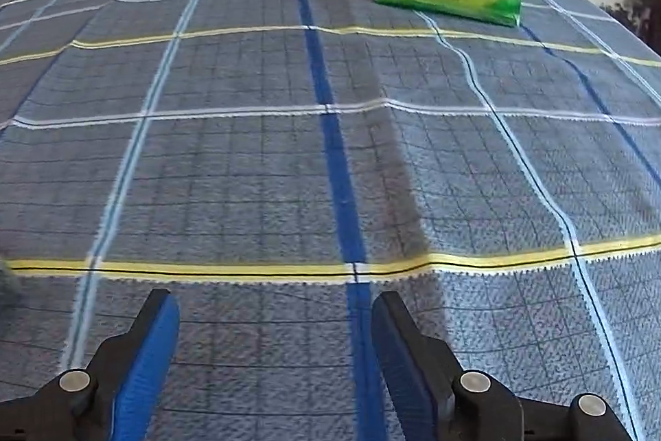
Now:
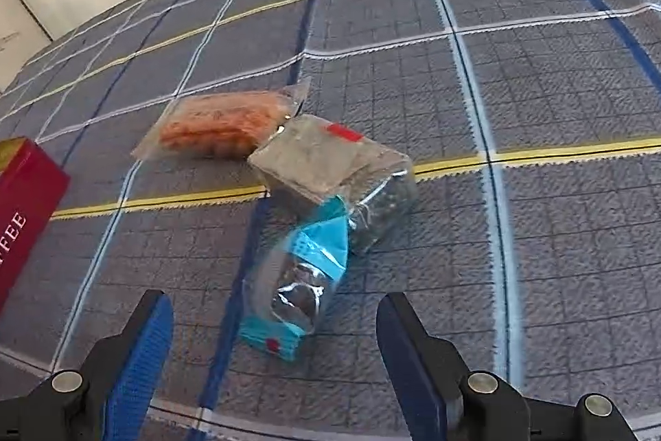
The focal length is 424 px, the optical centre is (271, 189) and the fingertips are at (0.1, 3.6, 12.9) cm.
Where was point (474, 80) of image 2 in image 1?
[131, 174]
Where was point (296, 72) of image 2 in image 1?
out of view
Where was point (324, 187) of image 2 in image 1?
out of view
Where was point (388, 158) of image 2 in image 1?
out of view
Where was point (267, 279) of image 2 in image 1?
out of view
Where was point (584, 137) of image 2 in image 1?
[204, 256]
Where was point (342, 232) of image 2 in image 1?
out of view
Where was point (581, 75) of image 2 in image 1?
[242, 181]
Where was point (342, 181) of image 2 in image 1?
out of view
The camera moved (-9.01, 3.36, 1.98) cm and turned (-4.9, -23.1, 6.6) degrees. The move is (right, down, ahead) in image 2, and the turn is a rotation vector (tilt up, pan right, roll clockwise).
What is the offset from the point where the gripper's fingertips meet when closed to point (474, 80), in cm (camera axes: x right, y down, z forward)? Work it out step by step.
Same point in image 1: (131, 174)
Lens distortion: too large to triangulate
Depth by eye ≈ 19.4 cm
Right of the camera ≈ 10.4 cm
Down from the camera ≈ -5.6 cm
Offset = (right, down, depth) - fingertips = (10.4, -5.6, 19.4) - (0.1, 3.6, 12.9) = (10.3, -9.2, 6.5) cm
Is that point where the fingertips would close? no
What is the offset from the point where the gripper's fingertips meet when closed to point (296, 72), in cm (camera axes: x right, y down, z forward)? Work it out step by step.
Same point in image 1: out of view, so can't triangulate
Depth by eye ≈ 26.2 cm
Right of the camera ≈ 1.6 cm
Down from the camera ≈ -7.4 cm
Offset = (right, down, depth) - fingertips = (1.6, -7.4, 26.2) - (0.1, 3.6, 12.9) = (1.5, -11.0, 13.3) cm
Is that point where the fingertips would close? no
